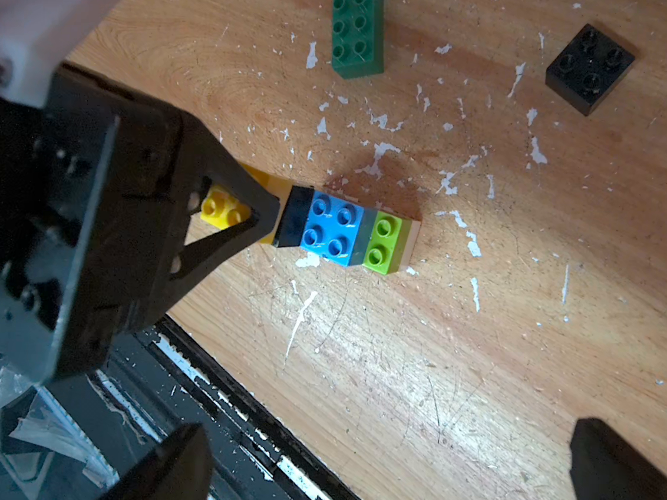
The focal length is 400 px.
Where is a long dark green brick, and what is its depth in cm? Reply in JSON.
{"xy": [357, 20], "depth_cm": 26.6}
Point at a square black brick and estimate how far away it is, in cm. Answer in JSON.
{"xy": [590, 67], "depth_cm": 21.6}
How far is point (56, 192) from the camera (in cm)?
10.3
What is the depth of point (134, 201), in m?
0.109
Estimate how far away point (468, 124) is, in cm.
25.5
